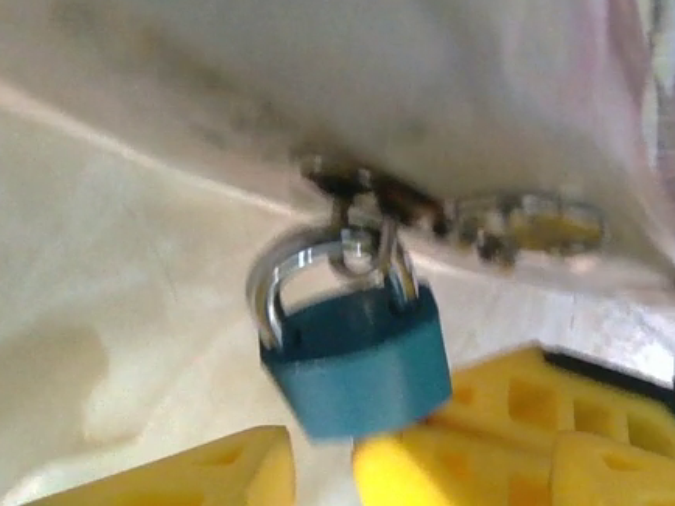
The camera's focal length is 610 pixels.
[request] In its own camera frame, must the tool tip rise or drop to point straight at the teal padlock seen at 356,363?
[reply] up
[request] Looking at the image, how far left or right of the fingertips is the teal padlock seen at 356,363 in cm?
[reply] left by 0.9
